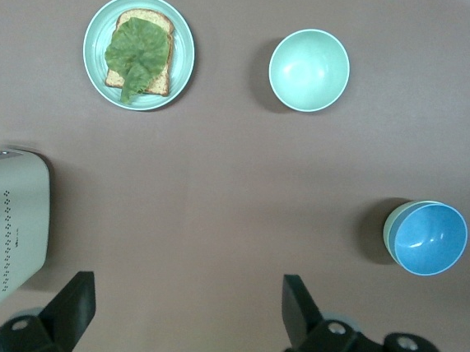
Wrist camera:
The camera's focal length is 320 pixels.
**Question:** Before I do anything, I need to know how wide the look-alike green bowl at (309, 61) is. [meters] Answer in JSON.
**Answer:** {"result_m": 0.133}

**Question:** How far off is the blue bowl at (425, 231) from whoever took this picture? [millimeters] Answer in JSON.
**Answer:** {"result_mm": 604}

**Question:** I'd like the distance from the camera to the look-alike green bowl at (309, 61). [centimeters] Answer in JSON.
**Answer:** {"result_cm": 56.8}

